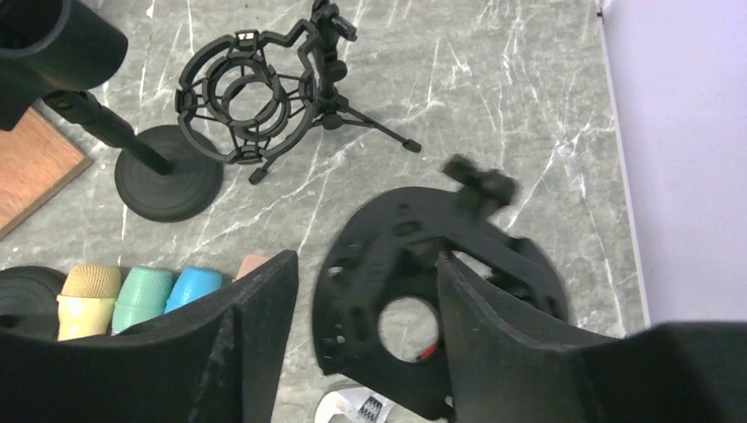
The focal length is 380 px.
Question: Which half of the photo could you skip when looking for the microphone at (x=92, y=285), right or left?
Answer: Right

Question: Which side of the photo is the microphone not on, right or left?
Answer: Right

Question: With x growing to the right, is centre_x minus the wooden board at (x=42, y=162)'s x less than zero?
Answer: No

